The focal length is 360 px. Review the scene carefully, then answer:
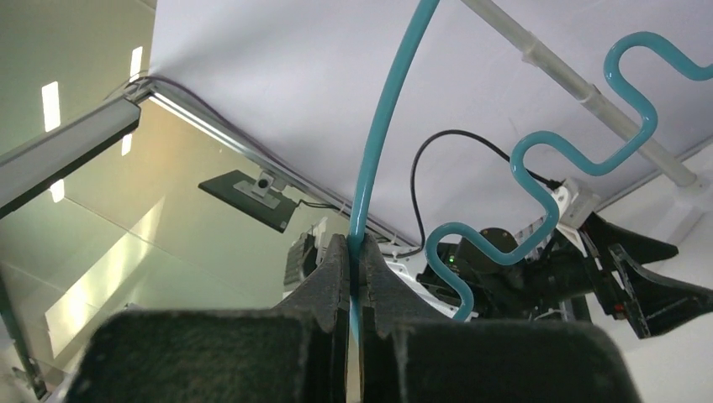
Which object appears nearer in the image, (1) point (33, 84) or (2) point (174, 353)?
(2) point (174, 353)

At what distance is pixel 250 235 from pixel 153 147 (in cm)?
48.6

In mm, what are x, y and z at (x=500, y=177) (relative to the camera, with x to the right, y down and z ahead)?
(304, -52, 780)

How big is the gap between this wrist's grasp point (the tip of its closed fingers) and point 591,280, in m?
0.340

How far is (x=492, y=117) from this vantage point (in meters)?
0.702

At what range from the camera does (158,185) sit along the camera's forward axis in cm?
144.1

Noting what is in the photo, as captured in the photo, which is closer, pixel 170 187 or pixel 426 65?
pixel 426 65

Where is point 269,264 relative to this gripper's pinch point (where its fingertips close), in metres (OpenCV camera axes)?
(-0.387, 0.256, 1.413)

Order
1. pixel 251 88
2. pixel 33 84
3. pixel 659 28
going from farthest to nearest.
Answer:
pixel 33 84
pixel 251 88
pixel 659 28

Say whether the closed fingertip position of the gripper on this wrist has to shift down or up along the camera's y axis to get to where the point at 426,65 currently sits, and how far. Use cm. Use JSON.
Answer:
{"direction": "up", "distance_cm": 27.0}

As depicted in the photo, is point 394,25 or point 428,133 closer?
point 394,25

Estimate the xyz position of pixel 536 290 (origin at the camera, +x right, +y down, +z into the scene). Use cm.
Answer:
(20.7, 10.5, 42.3)

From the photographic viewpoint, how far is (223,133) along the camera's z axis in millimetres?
856

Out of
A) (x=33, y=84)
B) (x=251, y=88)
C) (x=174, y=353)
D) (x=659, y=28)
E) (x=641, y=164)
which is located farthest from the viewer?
(x=33, y=84)

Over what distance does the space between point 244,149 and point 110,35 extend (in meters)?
0.575

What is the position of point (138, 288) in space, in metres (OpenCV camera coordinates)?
(-1.206, 0.473, 1.958)

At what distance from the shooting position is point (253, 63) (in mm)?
753

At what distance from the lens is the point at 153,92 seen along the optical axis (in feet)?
2.703

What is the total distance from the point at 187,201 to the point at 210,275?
43.4 cm

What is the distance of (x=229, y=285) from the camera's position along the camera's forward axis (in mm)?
1726

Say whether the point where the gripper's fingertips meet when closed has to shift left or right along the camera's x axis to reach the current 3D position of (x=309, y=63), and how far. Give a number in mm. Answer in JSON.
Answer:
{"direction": "left", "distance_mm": 98}

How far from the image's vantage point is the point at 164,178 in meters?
1.406

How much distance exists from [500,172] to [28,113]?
1617 millimetres

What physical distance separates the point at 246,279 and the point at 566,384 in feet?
5.733

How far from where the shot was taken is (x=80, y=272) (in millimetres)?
2025

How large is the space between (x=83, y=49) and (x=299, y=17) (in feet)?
2.723

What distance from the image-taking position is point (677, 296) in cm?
34.0
